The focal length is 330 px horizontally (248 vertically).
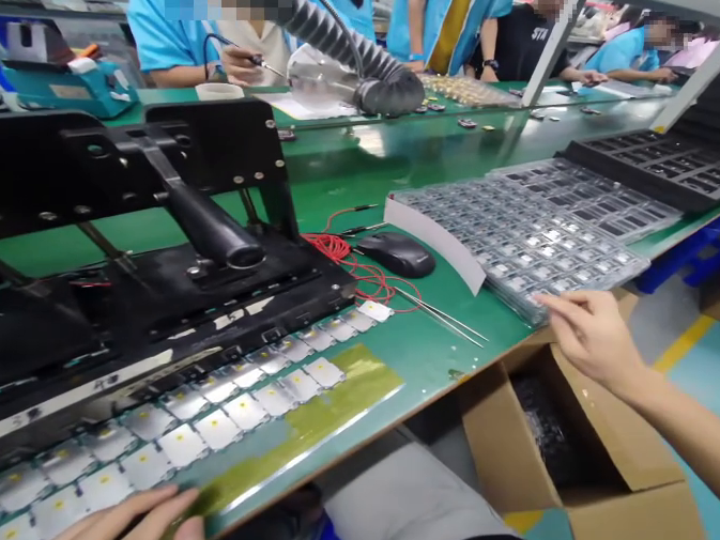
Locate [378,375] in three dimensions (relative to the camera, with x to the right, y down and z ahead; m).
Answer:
(0.019, 0.128, 0.313)

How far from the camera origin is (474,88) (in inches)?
39.46

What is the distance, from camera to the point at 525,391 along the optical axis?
2.953ft

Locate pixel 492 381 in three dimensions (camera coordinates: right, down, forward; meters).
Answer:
(0.279, 0.312, 0.671)

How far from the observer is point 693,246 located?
1.055m

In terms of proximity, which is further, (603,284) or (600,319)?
(603,284)

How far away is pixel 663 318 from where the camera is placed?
1230 millimetres

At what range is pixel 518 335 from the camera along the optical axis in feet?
1.127

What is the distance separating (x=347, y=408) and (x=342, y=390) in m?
0.019

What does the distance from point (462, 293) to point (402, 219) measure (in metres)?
0.161

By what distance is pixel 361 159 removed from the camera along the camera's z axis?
80.1cm

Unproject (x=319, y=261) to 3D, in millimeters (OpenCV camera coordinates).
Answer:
(-38, -12, 352)

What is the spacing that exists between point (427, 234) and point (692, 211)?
51.0 centimetres

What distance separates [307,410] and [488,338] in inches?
7.56

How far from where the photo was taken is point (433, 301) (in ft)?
1.274

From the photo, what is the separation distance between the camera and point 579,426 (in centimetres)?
81.8

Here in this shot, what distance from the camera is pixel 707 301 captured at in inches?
46.41

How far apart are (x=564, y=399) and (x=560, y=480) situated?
9.65 inches

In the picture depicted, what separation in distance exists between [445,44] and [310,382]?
1650mm
